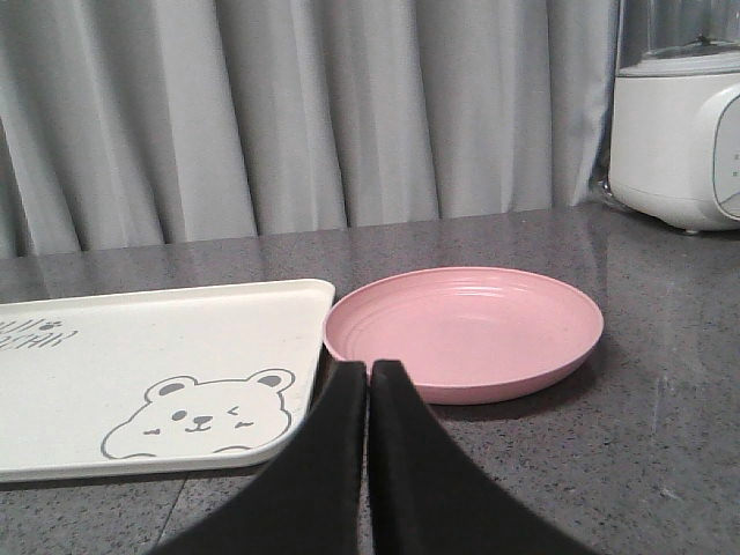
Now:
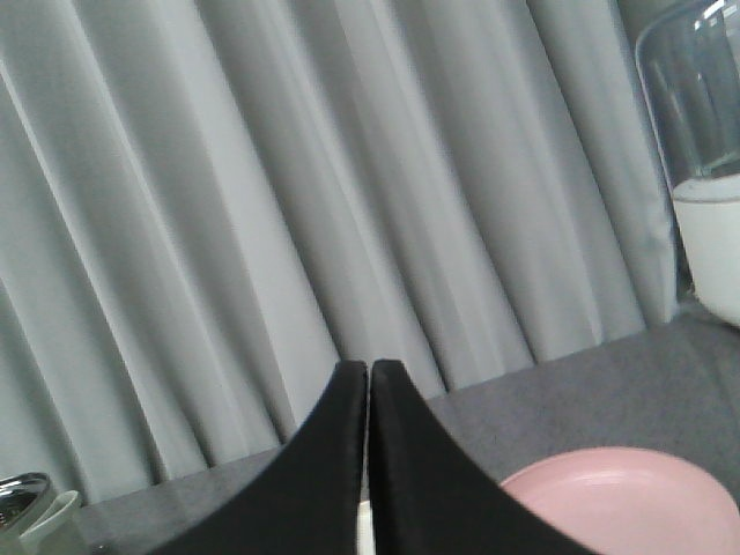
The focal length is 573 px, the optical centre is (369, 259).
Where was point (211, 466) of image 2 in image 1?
[84, 250]
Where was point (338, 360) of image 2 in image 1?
[244, 168]
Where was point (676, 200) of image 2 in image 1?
[620, 77]
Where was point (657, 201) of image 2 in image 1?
[600, 83]
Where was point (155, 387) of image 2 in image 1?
[34, 150]
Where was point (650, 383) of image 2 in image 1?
[542, 242]
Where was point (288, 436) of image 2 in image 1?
[174, 237]
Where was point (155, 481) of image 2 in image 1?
[19, 254]
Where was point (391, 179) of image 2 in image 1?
out of view
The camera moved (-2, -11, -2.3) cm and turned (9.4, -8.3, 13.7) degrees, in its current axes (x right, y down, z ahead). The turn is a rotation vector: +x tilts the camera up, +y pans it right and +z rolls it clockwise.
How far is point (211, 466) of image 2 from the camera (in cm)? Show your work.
Match in image 1: (84, 250)
Lens distortion: small
Corrected for the turn = (84, 250) rotated by (-9.4, 8.3, -13.7) degrees = (193, 398)
Parallax in y = 398 - 466 = -68 px
Pixels from centre = 398 - 259 = 139 px
Depth = (focal length × move down - pixels from centre × move ahead) / parallax = (573 × (-11) - 139 × (-2.3)) / (-68) = (-6303 - (-319.7)) / (-68) = -5983.3 / (-68) = 88.0 cm
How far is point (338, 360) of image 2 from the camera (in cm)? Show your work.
Match in image 1: (244, 168)
Lens distortion: small
Corrected for the turn = (244, 168) rotated by (-9.4, 8.3, -13.7) degrees = (323, 284)
Parallax in y = 284 - 360 = -76 px
Pixels from centre = 284 - 259 = 25 px
Depth = (focal length × move down - pixels from centre × move ahead) / parallax = (573 × (-11) - 25 × (-2.3)) / (-76) = (-6303 - (-57.5)) / (-76) = -6245.5 / (-76) = 82.2 cm
